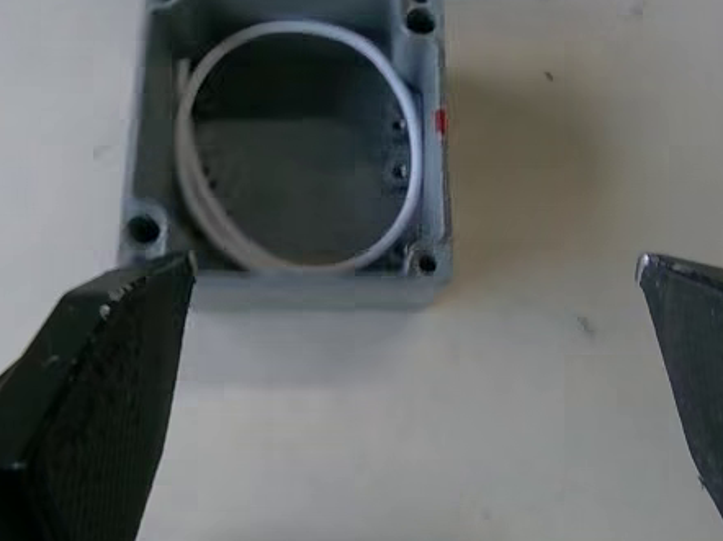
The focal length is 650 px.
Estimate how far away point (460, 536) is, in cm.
15.9
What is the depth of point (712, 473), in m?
0.083
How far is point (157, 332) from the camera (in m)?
0.085
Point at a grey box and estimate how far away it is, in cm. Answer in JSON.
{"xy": [301, 141], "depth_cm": 17.7}
